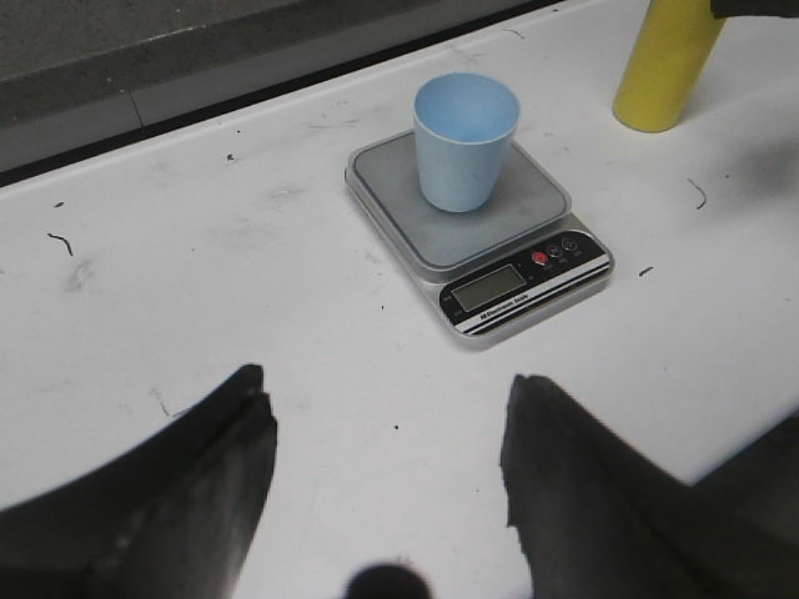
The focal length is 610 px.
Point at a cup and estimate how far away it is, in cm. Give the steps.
Pixel: (465, 111)
Endpoints: (438, 206), (476, 74)
Apparent span = √((476 − 438)² + (206 − 74)²) = 137 px
True span ≈ 9.9 cm
Depth = focal length × true span / apparent span = 610 × 9.9 / 137 = 44.1 cm
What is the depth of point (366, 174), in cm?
50.2
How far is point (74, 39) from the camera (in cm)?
50.5
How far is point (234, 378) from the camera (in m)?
0.11
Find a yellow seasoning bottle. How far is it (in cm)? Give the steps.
Pixel: (681, 30)
Endpoints: (634, 50), (698, 74)
Apparent span = √((698 − 634)² + (74 − 50)²) = 68 px
True span ≈ 5.9 cm
Depth = focal length × true span / apparent span = 610 × 5.9 / 68 = 52.9 cm
